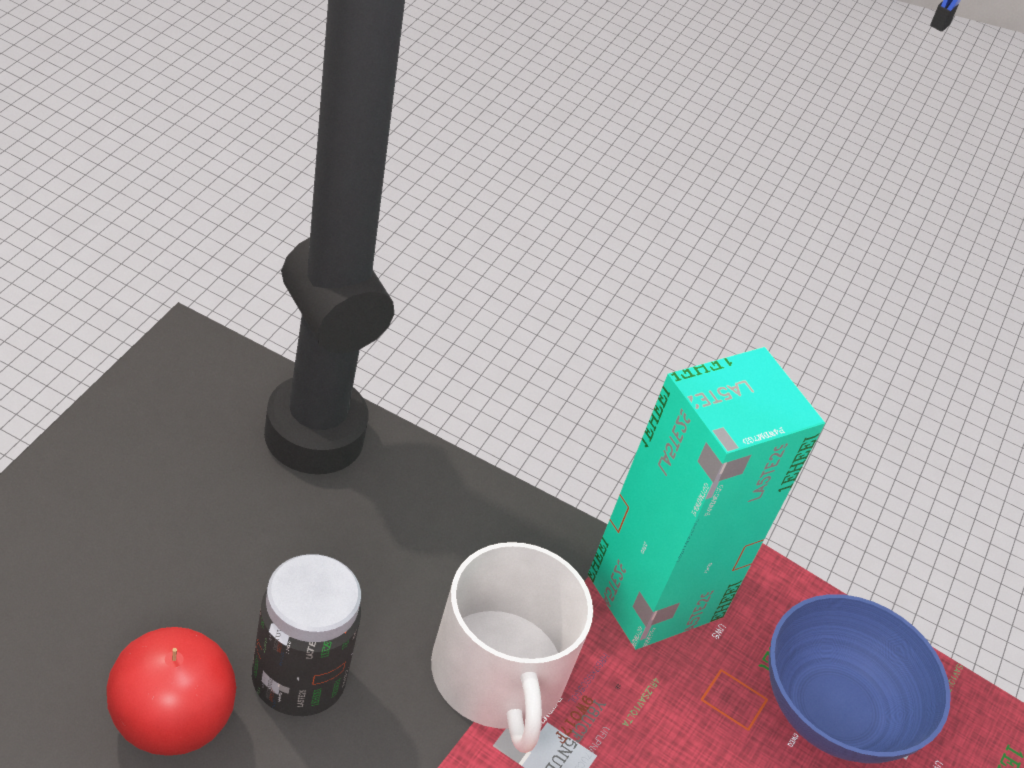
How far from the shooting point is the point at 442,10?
2.78 meters

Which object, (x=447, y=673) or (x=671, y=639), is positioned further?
(x=671, y=639)

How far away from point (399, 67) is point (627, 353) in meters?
0.71

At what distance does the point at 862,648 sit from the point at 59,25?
1924mm

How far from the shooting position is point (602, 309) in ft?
7.63

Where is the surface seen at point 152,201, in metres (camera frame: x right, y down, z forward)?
(-0.534, -0.271, 2.289)

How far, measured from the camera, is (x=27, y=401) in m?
1.99

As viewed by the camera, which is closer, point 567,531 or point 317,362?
point 317,362

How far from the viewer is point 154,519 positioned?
3.430 ft

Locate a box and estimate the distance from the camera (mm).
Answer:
(702,494), 930 mm

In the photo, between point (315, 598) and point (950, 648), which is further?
point (950, 648)

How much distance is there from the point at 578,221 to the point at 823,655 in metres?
1.46

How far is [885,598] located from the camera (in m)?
2.05

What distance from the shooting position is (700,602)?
104.2cm

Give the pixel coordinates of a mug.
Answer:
(513,621)

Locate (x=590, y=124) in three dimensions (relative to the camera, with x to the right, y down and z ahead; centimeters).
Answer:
(13.4, -44.4, 263.4)

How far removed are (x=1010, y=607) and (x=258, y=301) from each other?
1.12 metres

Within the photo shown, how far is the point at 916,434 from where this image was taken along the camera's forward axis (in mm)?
2277

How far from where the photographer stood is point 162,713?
34.84 inches
